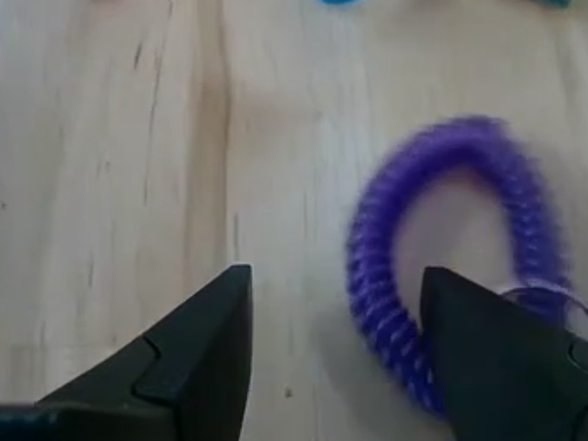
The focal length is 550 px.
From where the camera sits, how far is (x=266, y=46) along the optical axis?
0.138 m

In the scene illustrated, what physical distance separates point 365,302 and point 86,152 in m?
0.078

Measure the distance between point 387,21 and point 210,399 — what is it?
0.102 meters

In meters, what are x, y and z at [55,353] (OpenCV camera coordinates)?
(-0.053, 0.029, 0.122)

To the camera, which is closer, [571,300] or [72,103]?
[571,300]

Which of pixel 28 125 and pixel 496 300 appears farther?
pixel 28 125

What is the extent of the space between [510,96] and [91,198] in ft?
0.331

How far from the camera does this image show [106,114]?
0.453 ft

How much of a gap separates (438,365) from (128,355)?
0.181ft

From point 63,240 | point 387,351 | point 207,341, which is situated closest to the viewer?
point 207,341

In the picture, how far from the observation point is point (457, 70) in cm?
12.9

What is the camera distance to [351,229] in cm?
12.0

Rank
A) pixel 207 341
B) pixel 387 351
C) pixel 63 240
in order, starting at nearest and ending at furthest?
pixel 207 341
pixel 387 351
pixel 63 240

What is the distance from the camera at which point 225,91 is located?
0.444ft

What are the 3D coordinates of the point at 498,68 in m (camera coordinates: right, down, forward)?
(0.048, -0.035, 0.128)

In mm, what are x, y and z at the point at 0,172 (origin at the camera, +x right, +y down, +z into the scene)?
(-74, -12, 137)

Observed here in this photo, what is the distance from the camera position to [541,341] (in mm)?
75

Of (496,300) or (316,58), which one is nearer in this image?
(496,300)

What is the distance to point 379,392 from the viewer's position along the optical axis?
0.364 feet

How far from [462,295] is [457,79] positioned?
59 mm

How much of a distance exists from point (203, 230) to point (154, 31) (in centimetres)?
5.8

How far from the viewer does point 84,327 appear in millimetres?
123

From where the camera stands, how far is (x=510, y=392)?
0.242 feet
